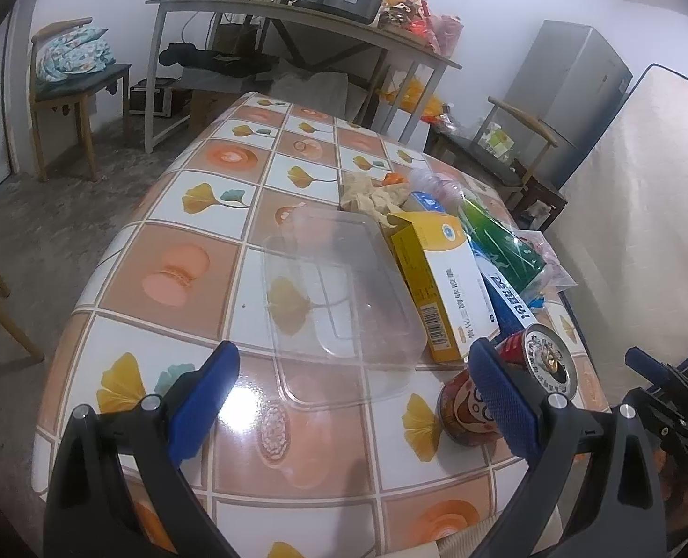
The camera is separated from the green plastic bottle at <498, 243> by 0.288 metres.
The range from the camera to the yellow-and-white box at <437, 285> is 0.209 metres.
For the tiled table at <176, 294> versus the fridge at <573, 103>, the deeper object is the fridge.
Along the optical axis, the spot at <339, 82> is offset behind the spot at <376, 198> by 0.942 metres.
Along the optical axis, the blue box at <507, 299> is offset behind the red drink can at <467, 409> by 0.074 metres.
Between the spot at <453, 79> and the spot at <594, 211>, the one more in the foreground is the spot at <594, 211>.
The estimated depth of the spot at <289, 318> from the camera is 0.208 metres.
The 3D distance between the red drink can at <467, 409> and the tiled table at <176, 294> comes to 0.215 metres.
